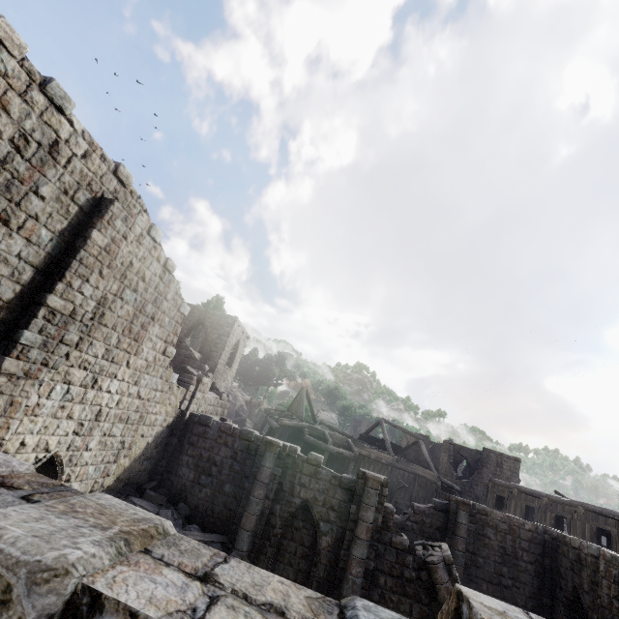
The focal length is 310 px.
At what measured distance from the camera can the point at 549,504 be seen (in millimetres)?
20750

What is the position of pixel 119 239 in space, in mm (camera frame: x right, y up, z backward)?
(-5570, 2055, -9070)

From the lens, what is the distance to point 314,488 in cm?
1372

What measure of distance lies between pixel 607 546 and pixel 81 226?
31.2m

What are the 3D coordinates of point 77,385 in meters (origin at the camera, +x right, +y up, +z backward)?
(-7.00, -2.29, -9.35)

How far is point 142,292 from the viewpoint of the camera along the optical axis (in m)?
11.0

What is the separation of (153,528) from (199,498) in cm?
1487

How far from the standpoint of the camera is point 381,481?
43.2 feet

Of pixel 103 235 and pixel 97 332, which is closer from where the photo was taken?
pixel 103 235

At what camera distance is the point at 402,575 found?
40.2ft

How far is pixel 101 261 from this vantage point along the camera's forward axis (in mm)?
8656

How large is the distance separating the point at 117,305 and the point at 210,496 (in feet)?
31.6

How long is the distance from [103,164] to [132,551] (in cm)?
990

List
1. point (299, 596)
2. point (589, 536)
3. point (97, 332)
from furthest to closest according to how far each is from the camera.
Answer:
point (589, 536), point (97, 332), point (299, 596)

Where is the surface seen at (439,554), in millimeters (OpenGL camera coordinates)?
(5162, -9729, -12281)

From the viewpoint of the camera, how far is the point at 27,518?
1.41 m

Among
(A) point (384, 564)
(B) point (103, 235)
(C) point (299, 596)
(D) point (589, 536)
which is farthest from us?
(D) point (589, 536)

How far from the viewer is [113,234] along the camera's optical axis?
8.84 m

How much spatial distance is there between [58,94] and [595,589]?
24.6 m

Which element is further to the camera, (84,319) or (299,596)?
(84,319)

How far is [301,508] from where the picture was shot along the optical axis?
45.0 feet

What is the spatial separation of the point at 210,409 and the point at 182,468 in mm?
4178

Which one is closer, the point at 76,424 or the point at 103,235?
the point at 103,235
